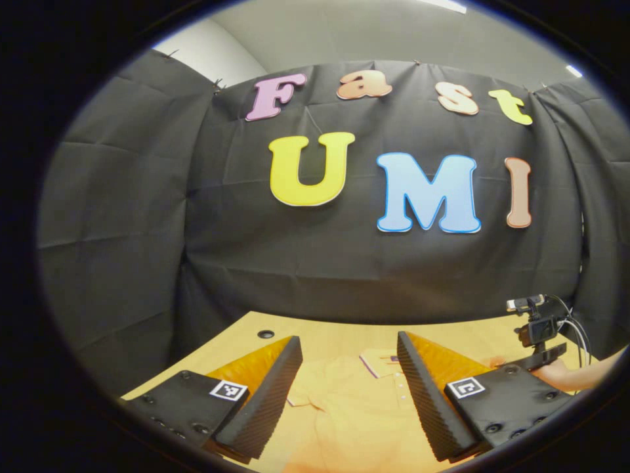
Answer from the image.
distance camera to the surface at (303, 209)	75.4 centimeters.
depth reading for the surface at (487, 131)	51.9 centimeters.
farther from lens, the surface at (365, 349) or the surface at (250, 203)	The surface at (250, 203).
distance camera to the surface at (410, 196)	64.0 centimeters.
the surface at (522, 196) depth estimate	48.2 centimeters.
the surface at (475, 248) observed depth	57.3 centimeters.
